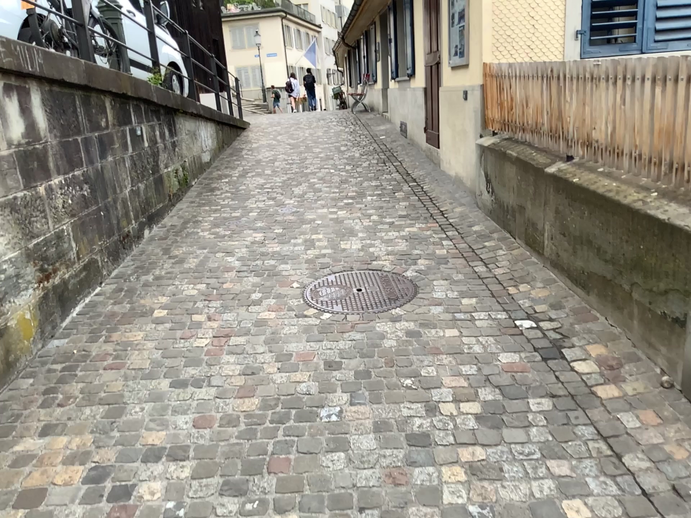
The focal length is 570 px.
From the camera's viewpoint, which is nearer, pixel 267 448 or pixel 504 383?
pixel 267 448

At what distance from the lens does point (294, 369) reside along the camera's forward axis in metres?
2.82

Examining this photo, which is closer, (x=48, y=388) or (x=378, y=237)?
(x=48, y=388)

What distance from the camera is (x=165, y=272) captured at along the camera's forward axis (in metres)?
4.28

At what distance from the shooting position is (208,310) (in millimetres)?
3570

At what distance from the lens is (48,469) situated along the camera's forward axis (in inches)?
86.0

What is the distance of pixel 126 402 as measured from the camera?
8.54 ft

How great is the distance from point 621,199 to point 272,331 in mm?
1932

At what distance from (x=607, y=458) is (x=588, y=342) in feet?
2.97

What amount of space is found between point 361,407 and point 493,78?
3220 mm

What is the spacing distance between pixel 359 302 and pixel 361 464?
1531 millimetres

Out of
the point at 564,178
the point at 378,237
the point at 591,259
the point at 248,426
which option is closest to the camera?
the point at 248,426

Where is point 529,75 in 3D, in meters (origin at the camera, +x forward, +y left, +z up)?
(3.94, -1.30, 1.26)

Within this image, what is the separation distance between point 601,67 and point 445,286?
1546mm

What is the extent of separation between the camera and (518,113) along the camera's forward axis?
423 cm

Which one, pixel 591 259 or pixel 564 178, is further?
pixel 564 178

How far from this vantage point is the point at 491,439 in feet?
7.31

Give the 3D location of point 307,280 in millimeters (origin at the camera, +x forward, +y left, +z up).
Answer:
(3969, 220, -148)

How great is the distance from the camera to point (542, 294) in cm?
349

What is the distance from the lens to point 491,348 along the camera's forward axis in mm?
2918

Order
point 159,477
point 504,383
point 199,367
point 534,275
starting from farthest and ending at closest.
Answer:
1. point 534,275
2. point 199,367
3. point 504,383
4. point 159,477

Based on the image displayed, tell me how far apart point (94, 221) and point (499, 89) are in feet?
10.5

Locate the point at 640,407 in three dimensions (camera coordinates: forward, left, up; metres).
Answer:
(2.36, -1.24, -0.61)
